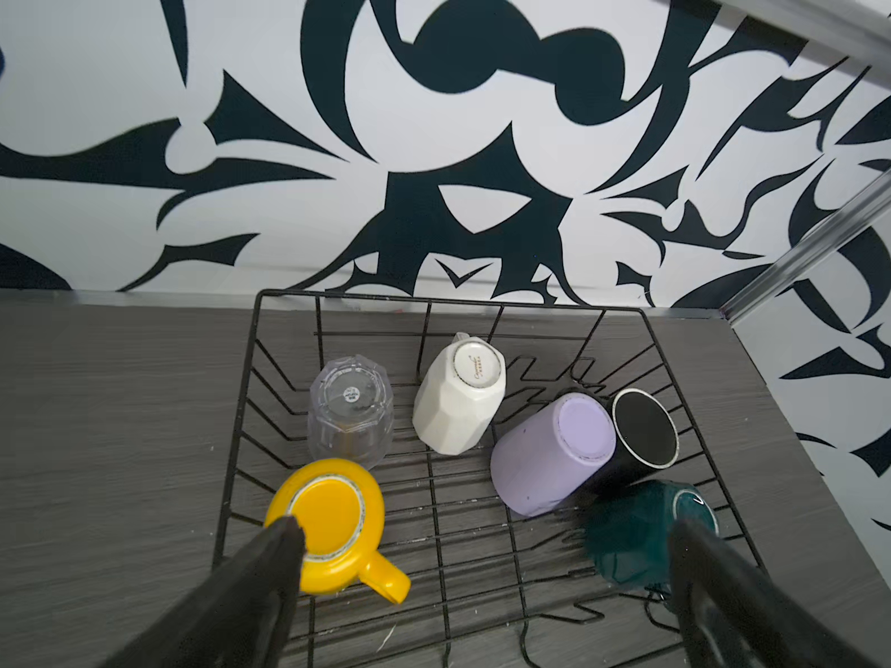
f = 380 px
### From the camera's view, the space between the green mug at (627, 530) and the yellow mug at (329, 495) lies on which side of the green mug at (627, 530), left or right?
left

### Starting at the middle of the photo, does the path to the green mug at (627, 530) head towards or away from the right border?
towards

